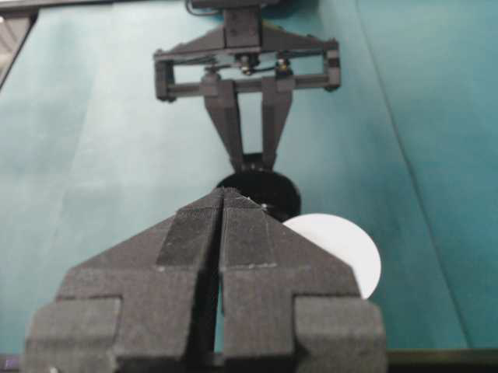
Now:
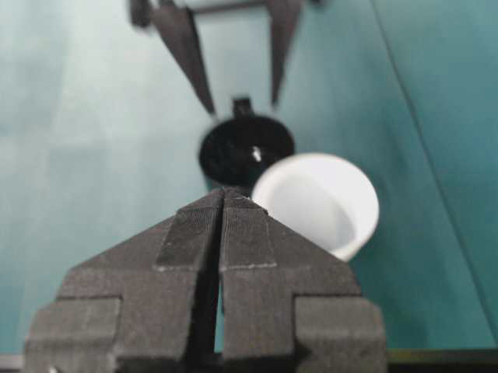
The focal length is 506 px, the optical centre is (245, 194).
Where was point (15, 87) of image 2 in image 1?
[37, 130]
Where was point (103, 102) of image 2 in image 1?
[121, 150]
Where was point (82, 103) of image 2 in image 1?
[100, 150]
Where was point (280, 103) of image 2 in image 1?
[289, 164]
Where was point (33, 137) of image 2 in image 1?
[50, 177]
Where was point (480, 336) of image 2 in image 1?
out of view
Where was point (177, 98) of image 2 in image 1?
[192, 151]
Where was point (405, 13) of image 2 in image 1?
[407, 90]
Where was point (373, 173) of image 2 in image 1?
[375, 235]
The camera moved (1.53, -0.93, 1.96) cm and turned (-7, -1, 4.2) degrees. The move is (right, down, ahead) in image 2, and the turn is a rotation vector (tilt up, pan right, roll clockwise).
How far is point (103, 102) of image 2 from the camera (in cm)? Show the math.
In image 1: (121, 150)
Lens distortion: small
Without the rotation = (121, 150) rotated by (7, 1, -4.2) degrees = (123, 96)
Shift in x = 123 - 103 = 20 px
Pixels from centre = 123 - 245 = -122 px
Depth = (focal length × move right - pixels from centre × move ahead) / shift = (506 × 1.53 - (-122) × 1.96) / 20 = (774.18 - (-239.12)) / 20 = 1013.3 / 20 = 50.7 cm
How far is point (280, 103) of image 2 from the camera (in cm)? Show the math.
In image 1: (289, 164)
Lens distortion: small
Without the rotation = (289, 164) rotated by (7, 1, -4.2) degrees = (294, 98)
Shift in x = 294 - 280 = 14 px
Pixels from centre = 294 - 245 = 49 px
Depth = (focal length × move right - pixels from centre × move ahead) / shift = (506 × 1.53 - 49 × 1.96) / 14 = (774.18 - 96.04) / 14 = 678.14 / 14 = 48.4 cm
